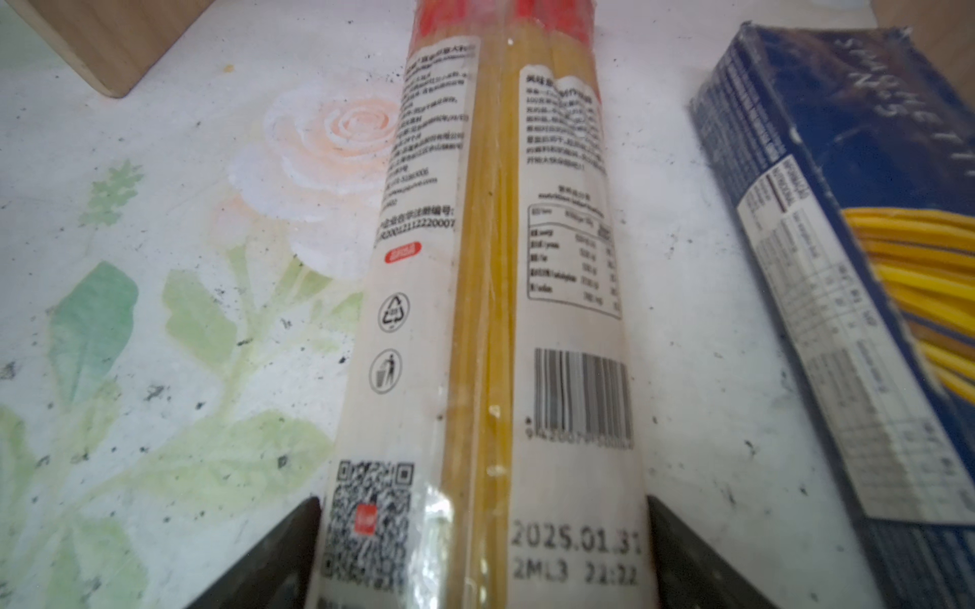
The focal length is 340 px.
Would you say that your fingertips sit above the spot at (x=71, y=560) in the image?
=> yes
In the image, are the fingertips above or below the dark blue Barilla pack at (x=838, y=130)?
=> below
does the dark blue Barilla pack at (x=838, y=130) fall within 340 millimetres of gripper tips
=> yes
